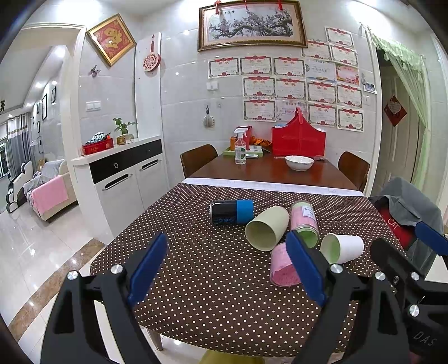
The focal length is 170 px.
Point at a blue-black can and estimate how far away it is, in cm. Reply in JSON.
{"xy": [224, 211], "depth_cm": 44.3}
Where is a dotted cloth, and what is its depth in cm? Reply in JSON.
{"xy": [212, 296], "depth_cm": 26.4}
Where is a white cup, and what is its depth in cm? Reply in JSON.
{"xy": [339, 249], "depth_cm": 26.3}
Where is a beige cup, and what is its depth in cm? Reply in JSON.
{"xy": [271, 220], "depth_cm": 35.5}
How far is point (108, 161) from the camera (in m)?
1.043
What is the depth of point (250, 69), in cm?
121.2
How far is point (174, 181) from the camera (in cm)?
184.2
